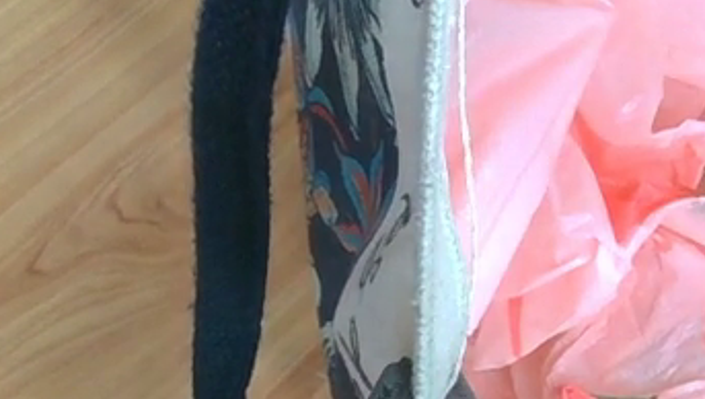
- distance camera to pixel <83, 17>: 15.9 in.
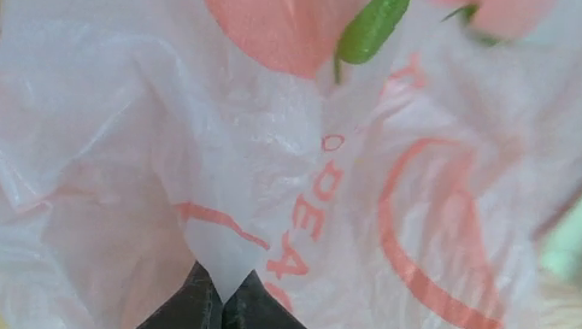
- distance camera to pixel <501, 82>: 9.9 in.
